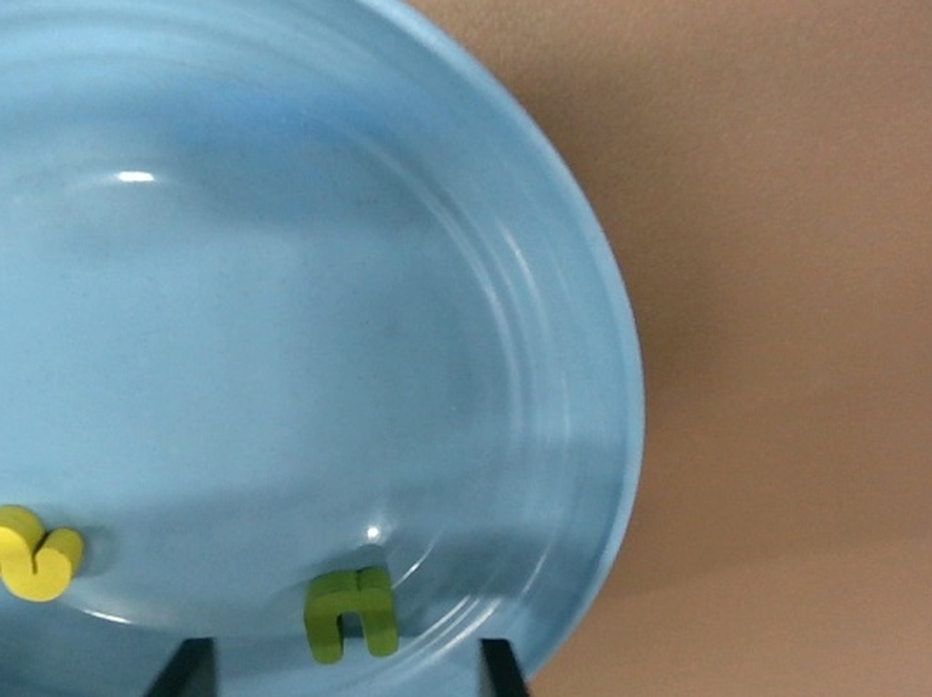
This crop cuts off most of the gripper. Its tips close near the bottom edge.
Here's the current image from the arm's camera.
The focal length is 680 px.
gripper to the blue plate at pixel (223, 281): go left or go right? -> Left
In the eye-in-hand camera, how far vertically is the blue plate at pixel (223, 281) from the gripper's approach line? No need to be exact. Write numbers in words. -> Up by nine centimetres
